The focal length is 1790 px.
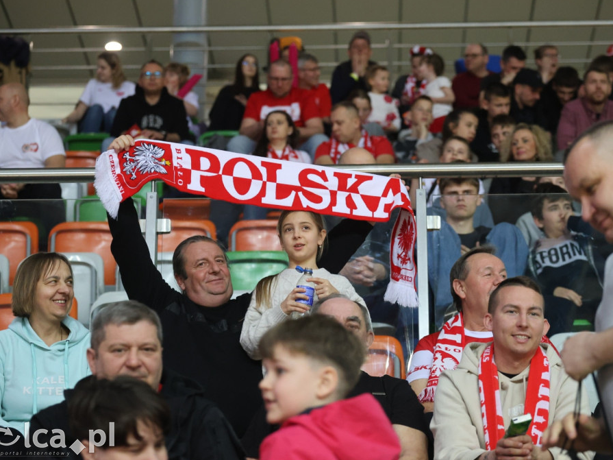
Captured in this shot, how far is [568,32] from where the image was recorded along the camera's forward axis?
957 inches

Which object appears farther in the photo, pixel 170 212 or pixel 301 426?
pixel 170 212

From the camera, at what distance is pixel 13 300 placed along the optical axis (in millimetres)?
7738

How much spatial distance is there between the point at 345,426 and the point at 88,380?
1.45 meters

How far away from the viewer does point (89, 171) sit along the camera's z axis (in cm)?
895

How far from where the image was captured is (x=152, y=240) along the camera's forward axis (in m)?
8.67

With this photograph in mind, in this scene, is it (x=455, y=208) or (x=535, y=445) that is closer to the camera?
(x=535, y=445)

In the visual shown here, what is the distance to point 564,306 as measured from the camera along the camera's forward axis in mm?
8520

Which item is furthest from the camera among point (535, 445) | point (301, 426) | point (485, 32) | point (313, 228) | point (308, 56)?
point (485, 32)

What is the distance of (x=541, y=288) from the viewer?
335 inches

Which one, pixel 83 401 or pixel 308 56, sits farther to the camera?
pixel 308 56

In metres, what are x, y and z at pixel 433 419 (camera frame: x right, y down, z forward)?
(0.46, 0.69, 6.50)

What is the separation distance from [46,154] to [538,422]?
21.4ft

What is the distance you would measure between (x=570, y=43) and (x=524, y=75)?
4459mm

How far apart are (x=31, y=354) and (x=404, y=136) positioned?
764 cm

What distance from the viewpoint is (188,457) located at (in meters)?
5.50

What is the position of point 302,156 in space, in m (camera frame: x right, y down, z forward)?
(-0.03, -0.52, 12.61)

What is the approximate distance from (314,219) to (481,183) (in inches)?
113

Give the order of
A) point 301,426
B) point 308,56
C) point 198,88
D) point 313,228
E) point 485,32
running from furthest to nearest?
1. point 485,32
2. point 198,88
3. point 308,56
4. point 313,228
5. point 301,426

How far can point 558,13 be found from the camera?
82.0ft

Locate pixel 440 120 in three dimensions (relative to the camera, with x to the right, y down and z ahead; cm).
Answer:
(113, -93, 1509)

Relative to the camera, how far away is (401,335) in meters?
8.31

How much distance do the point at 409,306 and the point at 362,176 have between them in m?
0.74
